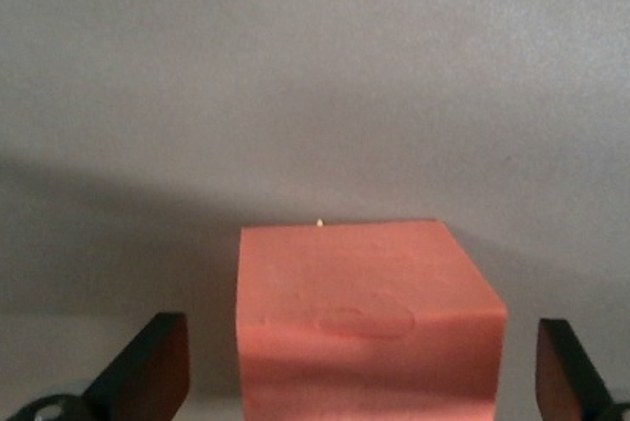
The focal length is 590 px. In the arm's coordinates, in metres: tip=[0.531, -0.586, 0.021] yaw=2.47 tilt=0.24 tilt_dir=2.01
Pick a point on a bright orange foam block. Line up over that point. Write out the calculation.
Bright orange foam block: at (370, 326)
Where the gripper would land: (363, 351)
Offset right in the picture ≈ -0.003 m
Offset up in the picture ≈ 0.027 m
Picture right, in the arm's axes = (cos(yaw), sin(yaw)) = (cos(2.47), sin(2.47)) = (-0.783, 0.622)
Picture up, in the arm's axes = (-sin(yaw), cos(yaw)) = (-0.622, -0.783)
Move = offset right * picture right + offset up * picture up = -0.003 * (-0.783, 0.622) + 0.027 * (-0.622, -0.783) = (-0.014, -0.023) m
Target = tip + move = (0.531, -0.586) + (-0.014, -0.023) = (0.517, -0.609) m
Distance to move = sqrt((-0.014)^2 + (-0.023)^2) = 0.027 m
Lined up already (within 0.02 m)? 0.027 >= 0.02, so no
